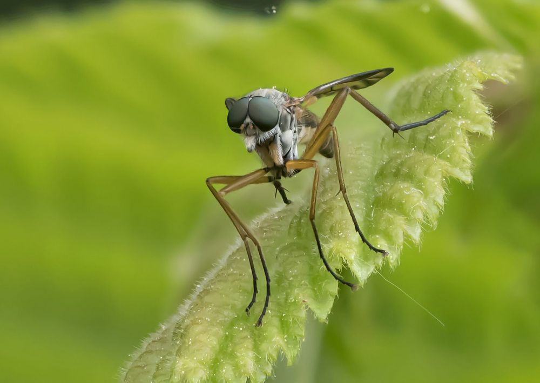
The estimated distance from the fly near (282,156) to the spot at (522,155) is 1.3 cm.
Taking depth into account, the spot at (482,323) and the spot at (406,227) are 1.5 cm apart.
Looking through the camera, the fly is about 3.9 cm away.
